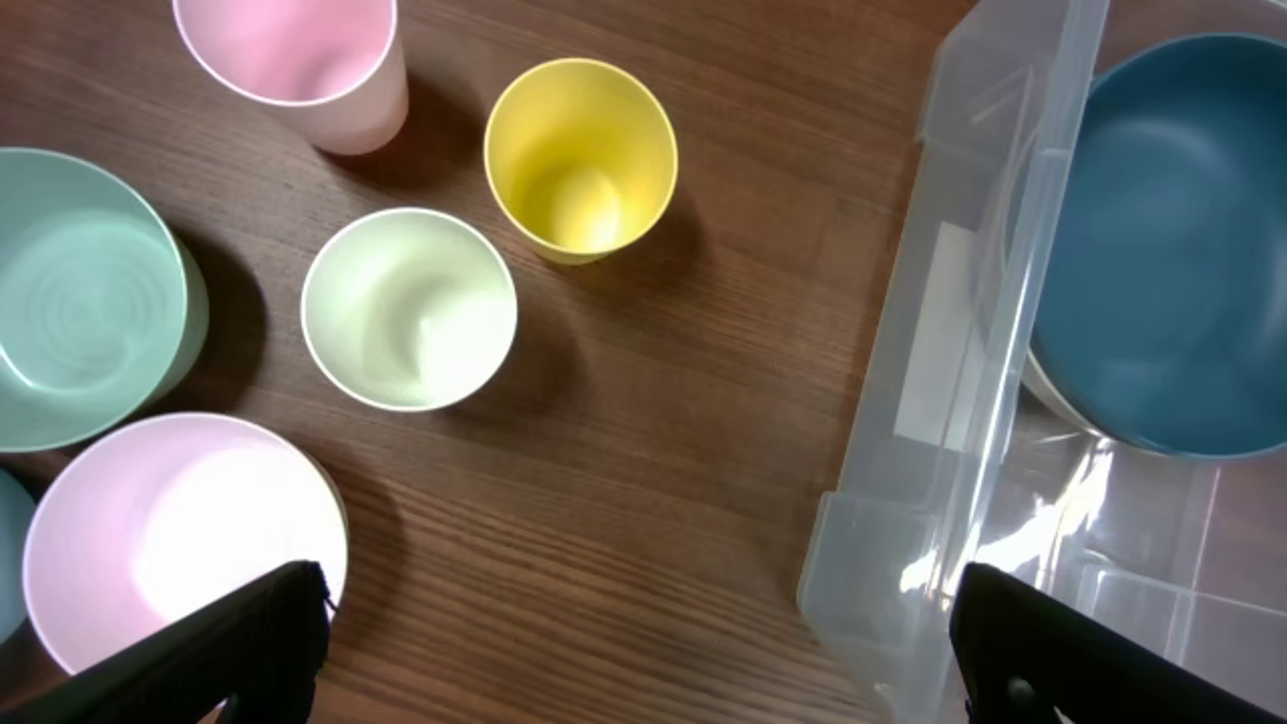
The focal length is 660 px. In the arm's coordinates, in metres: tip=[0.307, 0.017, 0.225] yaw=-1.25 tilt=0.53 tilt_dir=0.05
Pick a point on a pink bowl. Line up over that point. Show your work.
Pink bowl: pixel (190, 503)
Where the gripper would land: (568, 454)
Error right in the image ≈ -0.176 m
Error up in the image ≈ -0.023 m
Image right, in the arm's axes = (cos(yaw), sin(yaw)) = (cos(-1.25), sin(-1.25)) = (0.315, -0.949)
Image up, in the arm's axes = (-sin(yaw), cos(yaw)) = (0.949, 0.315)
Move = error right × image right + error up × image up = -0.176 × (0.315, -0.949) + (-0.023) × (0.949, 0.315) = (-0.077, 0.160) m
Goal = tip + move = (0.307, 0.017) + (-0.077, 0.160) = (0.230, 0.177) m
Distance to move = √((-0.077)² + 0.160²) = 0.178 m
Lined up before the move (within 0.02 m)? 0.178 ≥ 0.02, so no
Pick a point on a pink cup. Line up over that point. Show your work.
Pink cup: pixel (306, 53)
Where the gripper would land: (568, 454)
Error right in the image ≈ -0.132 m
Error up in the image ≈ 0.196 m
Image right, in the arm's axes = (cos(yaw), sin(yaw)) = (cos(-1.25), sin(-1.25)) = (0.315, -0.949)
Image up, in the arm's axes = (-sin(yaw), cos(yaw)) = (0.949, 0.315)
Move = error right × image right + error up × image up = -0.132 × (0.315, -0.949) + 0.196 × (0.949, 0.315) = (0.144, 0.187) m
Goal = tip + move = (0.307, 0.017) + (0.144, 0.187) = (0.451, 0.204) m
Distance to move = √(0.144² + 0.187²) = 0.236 m
Lined up before the move (within 0.02 m)? 0.236 ≥ 0.02, so no
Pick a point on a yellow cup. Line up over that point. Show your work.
Yellow cup: pixel (584, 153)
Where the gripper would land: (568, 454)
Error right in the image ≈ 0.004 m
Error up in the image ≈ 0.152 m
Image right, in the arm's axes = (cos(yaw), sin(yaw)) = (cos(-1.25), sin(-1.25)) = (0.315, -0.949)
Image up, in the arm's axes = (-sin(yaw), cos(yaw)) = (0.949, 0.315)
Move = error right × image right + error up × image up = 0.004 × (0.315, -0.949) + 0.152 × (0.949, 0.315) = (0.146, 0.044) m
Goal = tip + move = (0.307, 0.017) + (0.146, 0.044) = (0.453, 0.061) m
Distance to move = √(0.146² + 0.044²) = 0.152 m
Lined up before the move (within 0.02 m)? 0.152 ≥ 0.02, so no
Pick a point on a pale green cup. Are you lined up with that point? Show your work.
Pale green cup: pixel (105, 304)
Where the gripper would land: (568, 454)
Error right in the image ≈ -0.217 m
Error up in the image ≈ 0.070 m
Image right, in the arm's axes = (cos(yaw), sin(yaw)) = (cos(-1.25), sin(-1.25)) = (0.315, -0.949)
Image up, in the arm's axes = (-sin(yaw), cos(yaw)) = (0.949, 0.315)
Move = error right × image right + error up × image up = -0.217 × (0.315, -0.949) + 0.070 × (0.949, 0.315) = (-0.002, 0.228) m
Goal = tip + move = (0.307, 0.017) + (-0.002, 0.228) = (0.305, 0.245) m
Distance to move = √((-0.002)² + 0.228²) = 0.228 m
Lined up (within 0.02 m)? 0.228 ≥ 0.02, so no
